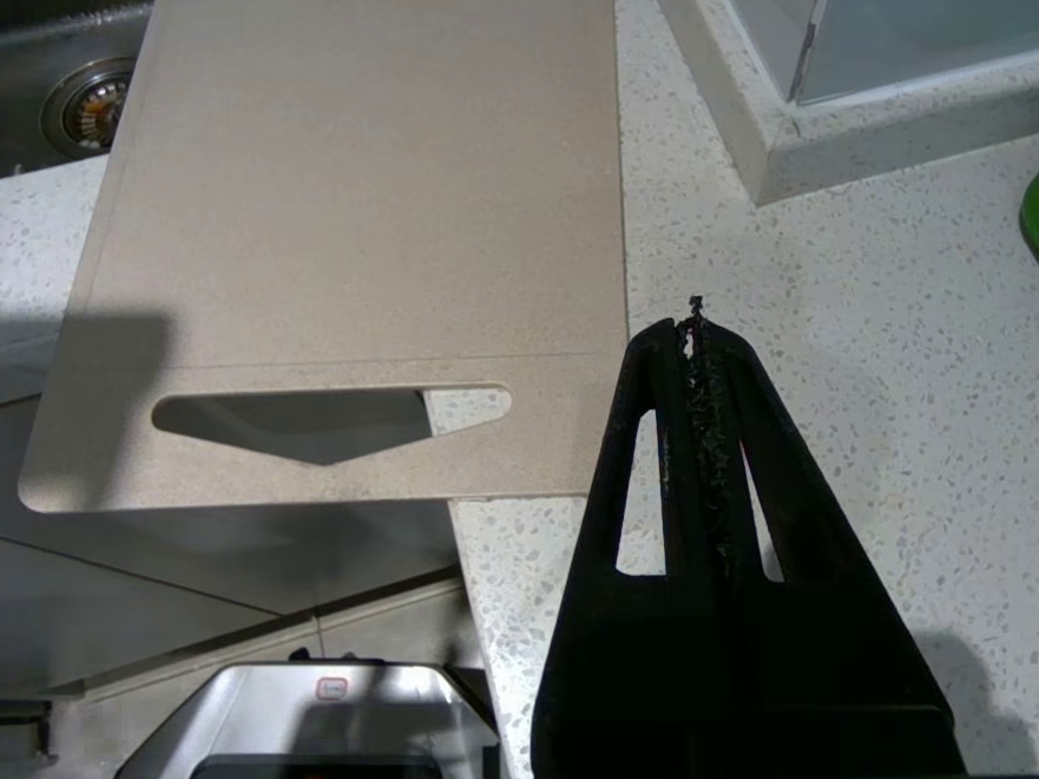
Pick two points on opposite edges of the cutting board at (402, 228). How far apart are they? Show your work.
Real size ~ 25.1 cm
Opposite edges: (90, 228), (620, 228)
Size in the image = 620 - 90 = 530 px
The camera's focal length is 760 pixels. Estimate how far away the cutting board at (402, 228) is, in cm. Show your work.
Distance from the camera = focal length * real size / size in the image = 760 * 25.1 / 530 = 36.0 cm
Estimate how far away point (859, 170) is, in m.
0.355
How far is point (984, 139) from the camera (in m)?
0.361
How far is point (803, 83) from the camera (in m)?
0.316
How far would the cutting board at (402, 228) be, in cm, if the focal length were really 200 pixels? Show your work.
Distance from the camera = focal length * real size / size in the image = 200 * 25.1 / 530 = 9.5 cm
